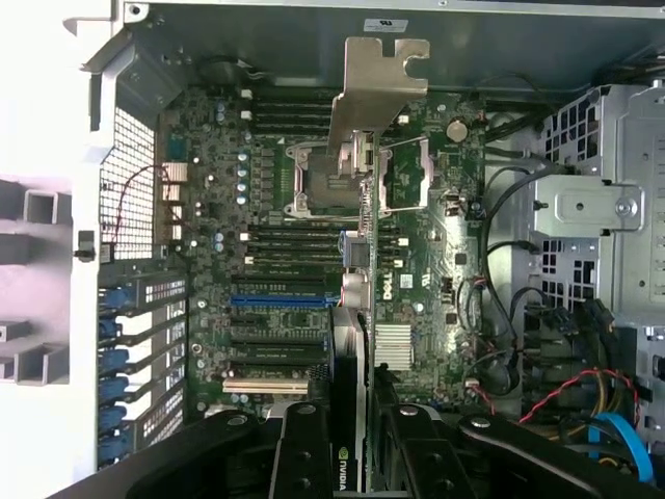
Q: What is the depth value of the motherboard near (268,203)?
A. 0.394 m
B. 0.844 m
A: A.
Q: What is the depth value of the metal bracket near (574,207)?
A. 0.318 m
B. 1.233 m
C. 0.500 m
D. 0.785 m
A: A.
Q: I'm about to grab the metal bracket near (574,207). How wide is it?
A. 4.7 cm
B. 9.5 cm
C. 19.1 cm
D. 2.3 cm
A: A.
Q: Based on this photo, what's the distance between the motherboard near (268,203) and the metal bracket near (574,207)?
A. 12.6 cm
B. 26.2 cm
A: B.
